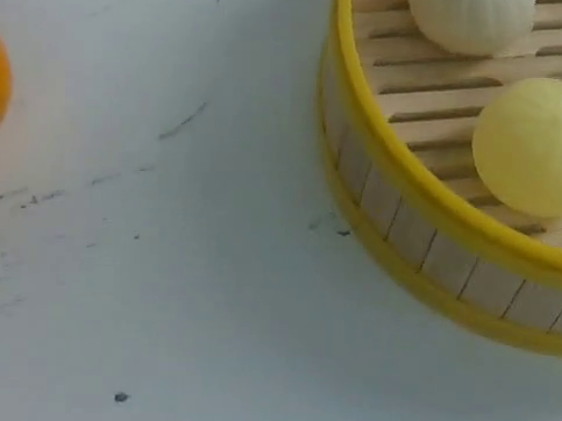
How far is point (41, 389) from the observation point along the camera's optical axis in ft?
1.252

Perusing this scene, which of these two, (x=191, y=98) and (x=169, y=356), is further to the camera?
(x=191, y=98)

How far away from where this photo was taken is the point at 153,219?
0.418 meters

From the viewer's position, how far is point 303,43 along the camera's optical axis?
0.464 meters

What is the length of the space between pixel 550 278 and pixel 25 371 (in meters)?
0.184

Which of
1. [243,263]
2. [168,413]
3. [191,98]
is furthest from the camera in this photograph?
[191,98]

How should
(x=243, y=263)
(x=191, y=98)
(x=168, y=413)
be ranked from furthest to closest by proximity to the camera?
(x=191, y=98) > (x=243, y=263) > (x=168, y=413)

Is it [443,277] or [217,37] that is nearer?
[443,277]

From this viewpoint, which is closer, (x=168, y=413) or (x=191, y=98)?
(x=168, y=413)

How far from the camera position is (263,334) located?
39.7 cm

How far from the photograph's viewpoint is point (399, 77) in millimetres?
425

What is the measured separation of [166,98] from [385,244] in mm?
113

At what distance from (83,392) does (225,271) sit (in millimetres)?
66

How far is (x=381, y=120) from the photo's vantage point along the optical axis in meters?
0.370

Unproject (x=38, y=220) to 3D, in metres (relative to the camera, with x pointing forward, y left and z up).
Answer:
(0.414, 0.088, -0.004)

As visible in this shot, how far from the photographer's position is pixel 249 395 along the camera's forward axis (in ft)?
1.263

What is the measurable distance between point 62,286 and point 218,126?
0.296 ft

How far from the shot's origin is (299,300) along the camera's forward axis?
405 millimetres

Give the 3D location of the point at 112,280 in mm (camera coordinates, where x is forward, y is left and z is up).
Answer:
(404, 61, -26)

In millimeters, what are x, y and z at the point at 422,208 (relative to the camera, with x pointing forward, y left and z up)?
(364, -49, 1)

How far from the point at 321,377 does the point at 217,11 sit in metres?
0.173

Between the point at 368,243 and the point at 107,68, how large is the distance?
0.131 m

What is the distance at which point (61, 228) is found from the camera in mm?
413
